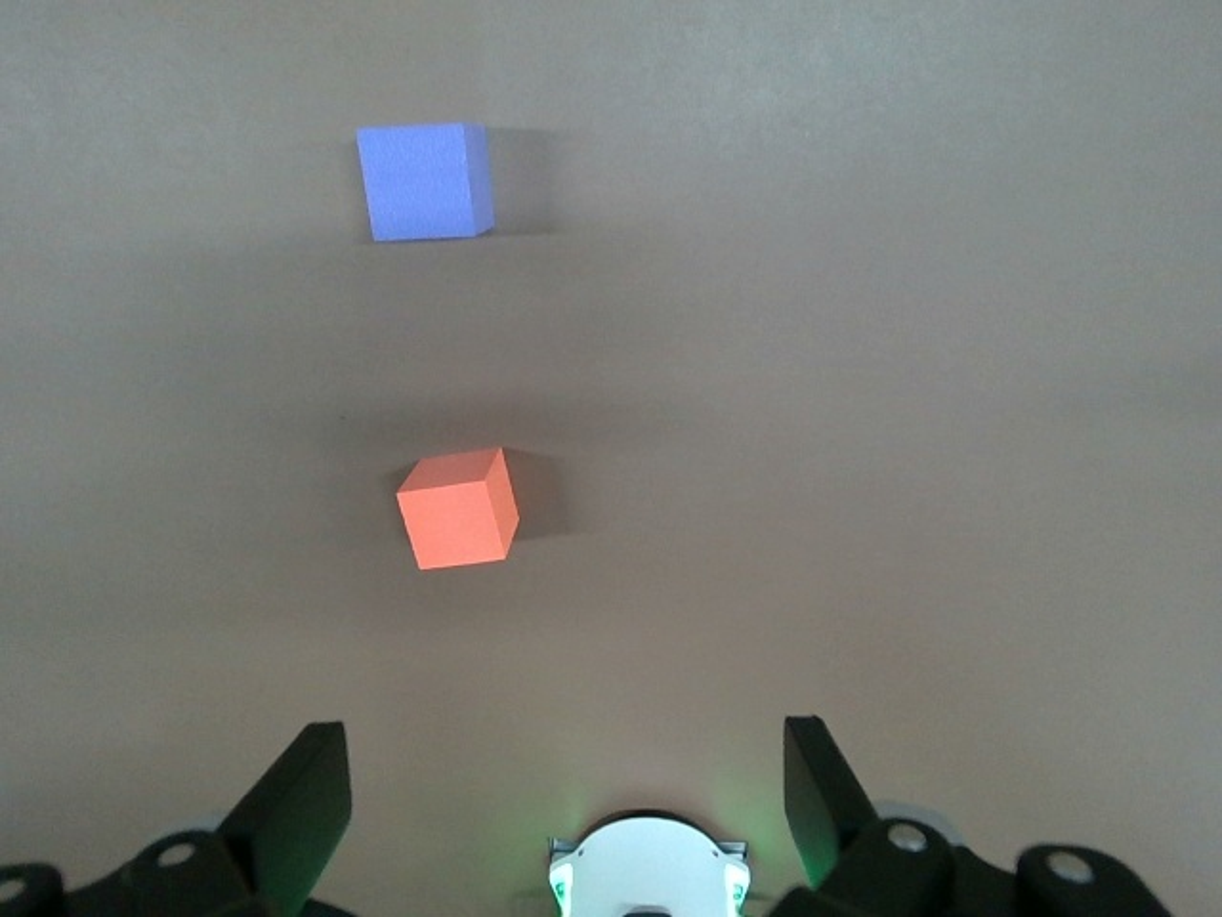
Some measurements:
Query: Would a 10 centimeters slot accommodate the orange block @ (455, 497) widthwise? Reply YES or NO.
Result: YES
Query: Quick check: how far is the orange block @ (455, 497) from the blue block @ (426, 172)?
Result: It's about 20.0 centimeters.
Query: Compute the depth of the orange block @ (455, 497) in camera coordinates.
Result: I'd say 48.8 centimeters.
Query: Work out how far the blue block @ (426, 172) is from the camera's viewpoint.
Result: Maybe 40.7 centimeters.
